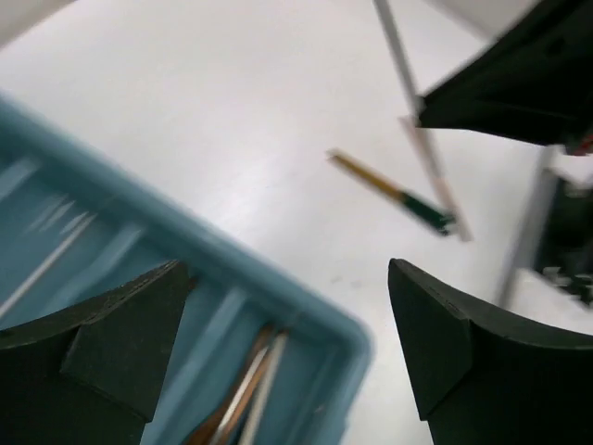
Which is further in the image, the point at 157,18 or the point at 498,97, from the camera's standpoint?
the point at 157,18

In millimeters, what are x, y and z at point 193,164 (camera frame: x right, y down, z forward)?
(-131, -78, 446)

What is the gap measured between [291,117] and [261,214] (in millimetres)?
154

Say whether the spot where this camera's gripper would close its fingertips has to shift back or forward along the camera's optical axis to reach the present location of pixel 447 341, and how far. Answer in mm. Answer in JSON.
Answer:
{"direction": "back", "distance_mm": 60}

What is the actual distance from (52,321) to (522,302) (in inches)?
22.06

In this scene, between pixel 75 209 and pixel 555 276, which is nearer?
pixel 75 209

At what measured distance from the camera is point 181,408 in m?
0.340

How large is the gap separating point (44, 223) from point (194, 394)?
228 millimetres

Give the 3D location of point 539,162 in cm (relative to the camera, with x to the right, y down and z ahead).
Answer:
(40.4, -10.9, 60.2)

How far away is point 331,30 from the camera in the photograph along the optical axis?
0.582 metres

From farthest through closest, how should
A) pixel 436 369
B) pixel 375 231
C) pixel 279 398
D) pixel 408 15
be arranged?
1. pixel 408 15
2. pixel 375 231
3. pixel 279 398
4. pixel 436 369

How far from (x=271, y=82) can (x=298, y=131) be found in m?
0.084

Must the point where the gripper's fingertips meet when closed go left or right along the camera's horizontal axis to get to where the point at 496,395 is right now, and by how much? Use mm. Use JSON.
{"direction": "right", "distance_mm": 43}

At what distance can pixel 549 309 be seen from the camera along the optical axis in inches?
19.95

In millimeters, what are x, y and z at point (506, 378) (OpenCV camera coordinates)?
(37, 27, 64)

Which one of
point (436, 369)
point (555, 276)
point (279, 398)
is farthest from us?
point (555, 276)

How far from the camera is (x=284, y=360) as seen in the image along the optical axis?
1.270ft

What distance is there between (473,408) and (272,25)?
0.597 meters

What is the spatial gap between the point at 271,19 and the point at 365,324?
470 mm

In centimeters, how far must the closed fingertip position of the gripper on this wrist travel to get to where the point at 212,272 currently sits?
22.5

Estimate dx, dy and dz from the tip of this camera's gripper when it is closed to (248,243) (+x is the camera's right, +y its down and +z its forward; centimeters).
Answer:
(-5.4, 0.2, 28.2)

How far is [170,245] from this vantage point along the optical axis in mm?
354

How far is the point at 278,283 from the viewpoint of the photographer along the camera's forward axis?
0.337m

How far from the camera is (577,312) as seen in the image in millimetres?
517

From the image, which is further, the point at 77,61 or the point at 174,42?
the point at 174,42

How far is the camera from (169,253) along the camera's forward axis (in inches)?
14.52

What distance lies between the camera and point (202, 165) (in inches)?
17.68
